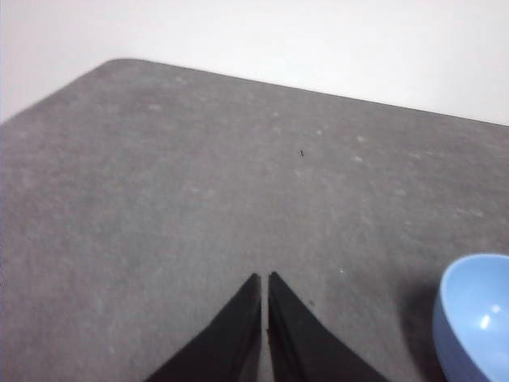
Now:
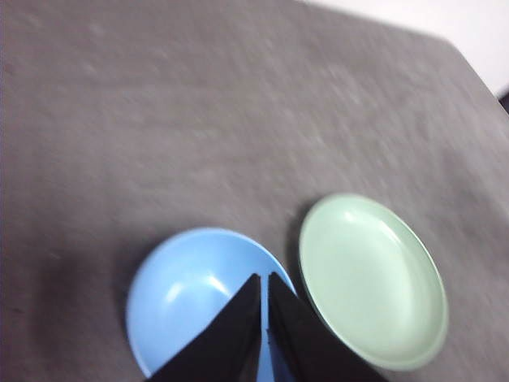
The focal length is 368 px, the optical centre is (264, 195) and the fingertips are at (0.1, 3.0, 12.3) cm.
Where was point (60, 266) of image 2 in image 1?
[347, 280]
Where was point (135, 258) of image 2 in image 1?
[415, 293]
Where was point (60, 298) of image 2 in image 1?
[348, 303]
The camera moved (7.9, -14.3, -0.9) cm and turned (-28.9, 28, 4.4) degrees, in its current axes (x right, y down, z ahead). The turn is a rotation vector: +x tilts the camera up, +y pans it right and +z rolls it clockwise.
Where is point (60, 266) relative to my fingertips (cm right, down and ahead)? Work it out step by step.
Match in image 1: (347, 280)
Lens distortion: small
Without the rotation = (347, 280) rotated by (28.9, -28, -4.4) degrees = (158, 87)
Parallax in y = 87 - 266 = -179 px
Pixels from centre = 87 - 195 = -108 px
Depth = (focal length · move down - pixels from centre · move ahead) / parallax = (368 · (-14.3) - (-108) · (-0.9)) / (-179) = (-5262.4 - 97.2) / (-179) = -5359.6 / (-179) = 29.9 cm
Right of the camera = (x - centre x) · depth / focal length = (60 - 264) · 29.9 / 368 = -16.6 cm
Down from the camera = (y - centre y) · depth / focal length = (266 - 195) · 29.9 / 368 = 5.8 cm
From the fingertips = (right, down, depth) - fingertips = (-16.6, 5.8, 29.9) - (0.1, 3.0, 12.3) = (-16.7, 2.8, 17.6) cm
Would the fingertips close on that exact spot? no
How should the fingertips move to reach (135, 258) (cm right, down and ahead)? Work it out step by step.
Match in image 1: (415, 293)
Lens distortion: small
Without the rotation = (415, 293) rotated by (28.9, -28, -4.4) degrees = (223, 95)
Parallax in y = 95 - 258 = -163 px
Pixels from centre = 95 - 195 = -100 px
Depth = (focal length · move down - pixels from centre · move ahead) / parallax = (368 · (-14.3) - (-100) · (-0.9)) / (-163) = (-5262.4 - 90) / (-163) = -5352.4 / (-163) = 32.8 cm
Right of the camera = (x - centre x) · depth / focal length = (135 - 264) · 32.8 / 368 = -11.5 cm
Down from the camera = (y - centre y) · depth / focal length = (258 - 195) · 32.8 / 368 = 5.6 cm
From the fingertips = (right, down, depth) - fingertips = (-11.5, 5.6, 32.8) - (0.1, 3.0, 12.3) = (-11.6, 2.6, 20.5) cm
Would the fingertips close on that exact spot? no
